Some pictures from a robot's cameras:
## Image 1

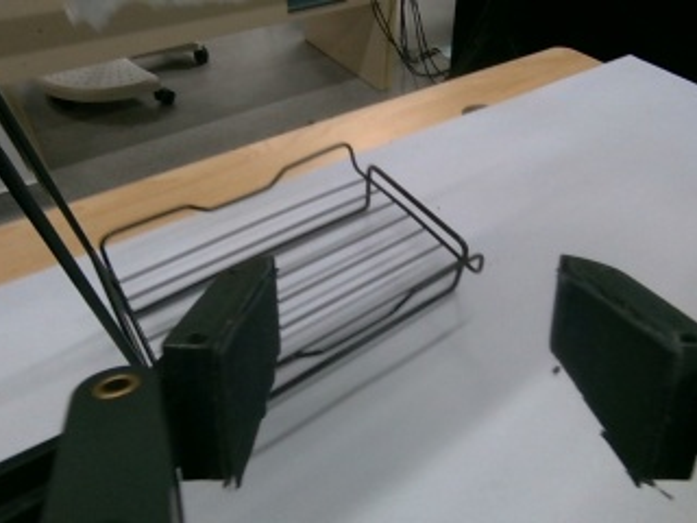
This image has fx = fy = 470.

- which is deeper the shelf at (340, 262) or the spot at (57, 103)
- The spot at (57, 103).
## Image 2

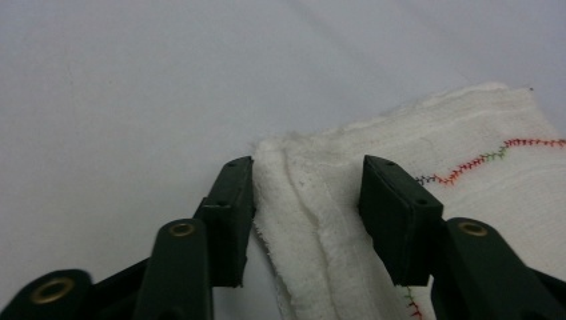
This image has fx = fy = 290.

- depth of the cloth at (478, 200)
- 98 mm.
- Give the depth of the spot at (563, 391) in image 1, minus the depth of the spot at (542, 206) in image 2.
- 181 mm.
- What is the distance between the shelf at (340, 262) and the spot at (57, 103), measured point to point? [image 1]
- 1769 mm.
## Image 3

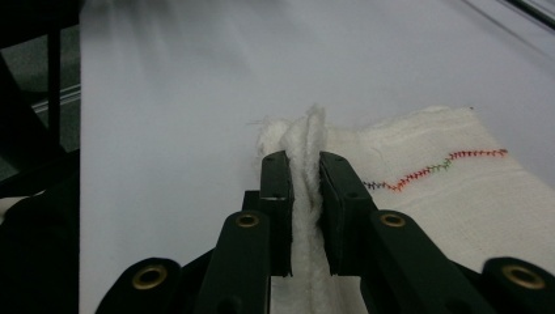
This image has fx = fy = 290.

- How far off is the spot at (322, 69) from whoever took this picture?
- 195 mm.
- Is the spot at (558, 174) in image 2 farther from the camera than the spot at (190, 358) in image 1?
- Yes.
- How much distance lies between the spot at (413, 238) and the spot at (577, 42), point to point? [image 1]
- 1263 mm.
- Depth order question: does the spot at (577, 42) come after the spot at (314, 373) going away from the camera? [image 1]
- Yes.
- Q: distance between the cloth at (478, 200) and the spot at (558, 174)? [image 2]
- 40 mm.
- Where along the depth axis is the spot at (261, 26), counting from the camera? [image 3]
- 228 mm.
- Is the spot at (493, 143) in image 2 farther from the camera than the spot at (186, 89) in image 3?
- No.
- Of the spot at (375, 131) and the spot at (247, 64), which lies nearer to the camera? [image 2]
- The spot at (375, 131).
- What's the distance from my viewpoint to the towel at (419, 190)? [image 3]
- 124 mm.
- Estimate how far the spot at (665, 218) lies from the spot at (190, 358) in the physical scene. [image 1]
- 437 mm.
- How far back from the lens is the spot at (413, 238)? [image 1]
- 373 mm.
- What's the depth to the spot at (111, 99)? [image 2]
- 129 mm.
